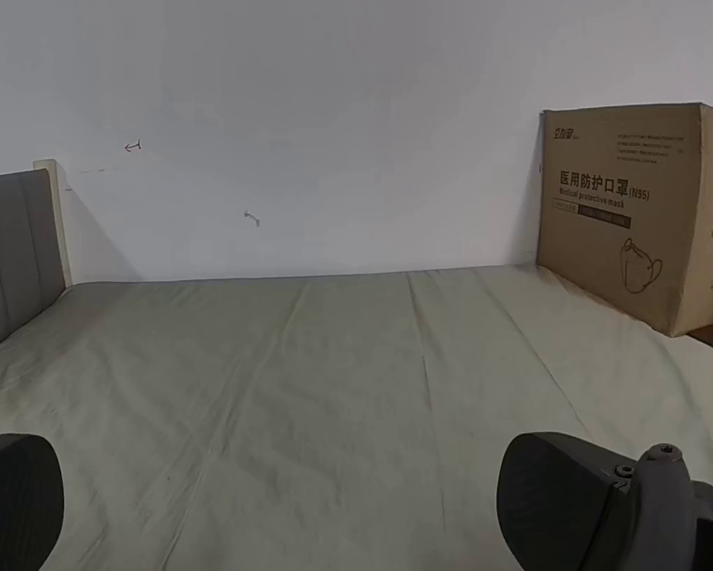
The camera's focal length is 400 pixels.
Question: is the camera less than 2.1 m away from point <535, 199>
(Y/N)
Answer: Y

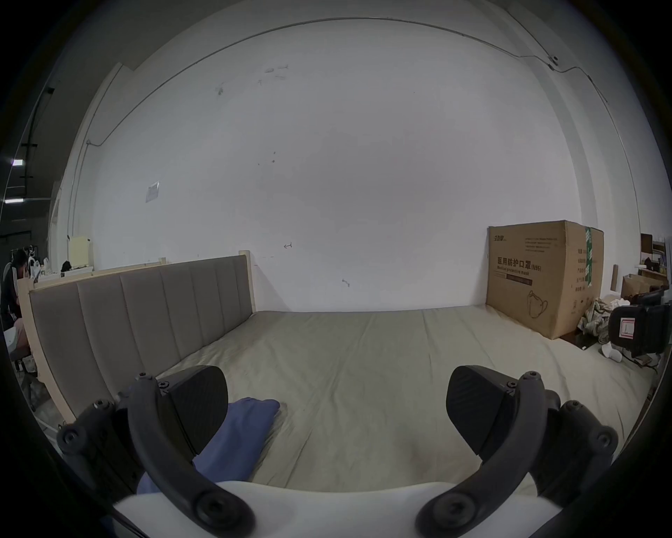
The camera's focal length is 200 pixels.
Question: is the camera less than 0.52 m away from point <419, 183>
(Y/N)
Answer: N

